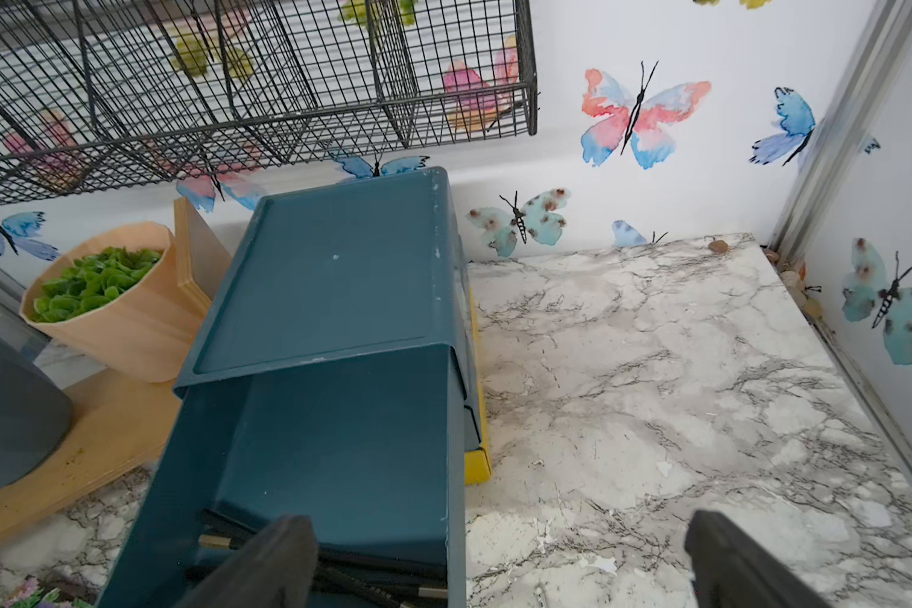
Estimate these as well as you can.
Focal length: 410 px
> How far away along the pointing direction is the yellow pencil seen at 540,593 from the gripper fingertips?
15.1cm forward.
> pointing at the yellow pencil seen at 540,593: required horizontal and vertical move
Approximately 4.3cm to the right and 27.7cm down.
